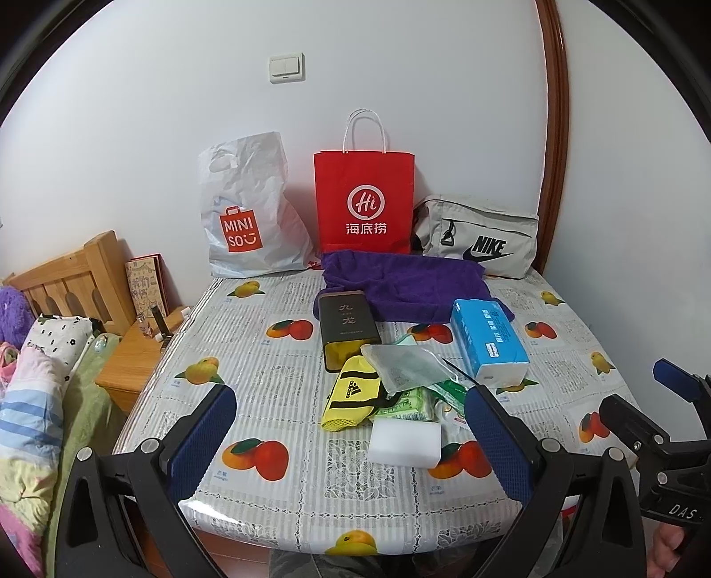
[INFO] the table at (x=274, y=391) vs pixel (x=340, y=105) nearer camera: The table at (x=274, y=391).
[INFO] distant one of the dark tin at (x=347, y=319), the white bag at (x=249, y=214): The white bag.
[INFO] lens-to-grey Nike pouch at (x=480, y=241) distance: 60.6 centimetres.
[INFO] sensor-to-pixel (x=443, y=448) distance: 29.0 centimetres.
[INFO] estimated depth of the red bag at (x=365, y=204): 60.0 centimetres.
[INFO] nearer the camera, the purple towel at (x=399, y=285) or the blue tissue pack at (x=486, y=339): The blue tissue pack.
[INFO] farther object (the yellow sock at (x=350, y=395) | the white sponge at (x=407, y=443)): The yellow sock.
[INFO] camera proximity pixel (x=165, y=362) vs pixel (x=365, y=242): Pixel (x=165, y=362).
